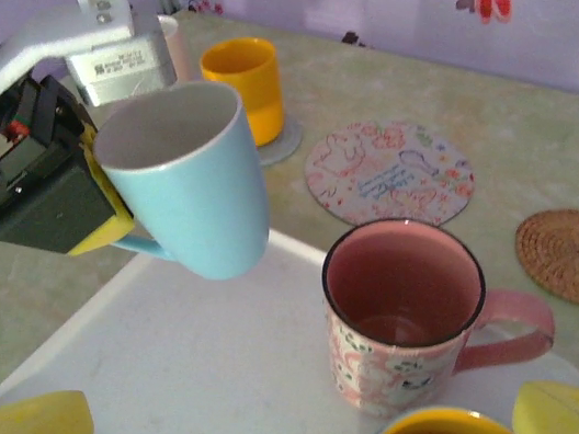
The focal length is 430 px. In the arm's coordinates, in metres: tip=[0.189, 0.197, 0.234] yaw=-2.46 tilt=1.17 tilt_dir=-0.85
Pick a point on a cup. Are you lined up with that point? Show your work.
Cup: pixel (186, 185)
Spot straight below the gripper: below the picture
Gap right in the picture ≈ -0.058 m
Gap up in the picture ≈ 0.125 m
Picture right, in the arm's axes = (cos(yaw), sin(yaw)) = (cos(-2.46), sin(-2.46)) = (-0.777, -0.630)
Picture up, in the arm's axes = (-sin(yaw), cos(yaw)) = (0.630, -0.777)
Move = gap right × picture right + gap up × picture up = -0.058 × (-0.777, -0.630) + 0.125 × (0.630, -0.777) = (0.124, -0.061) m
Goal = tip + move = (0.189, 0.197) + (0.124, -0.061) = (0.313, 0.136) m
Distance to move = √(0.124² + (-0.061)²) = 0.138 m
Lined up (within 0.02 m)? 0.138 ≥ 0.02, so no
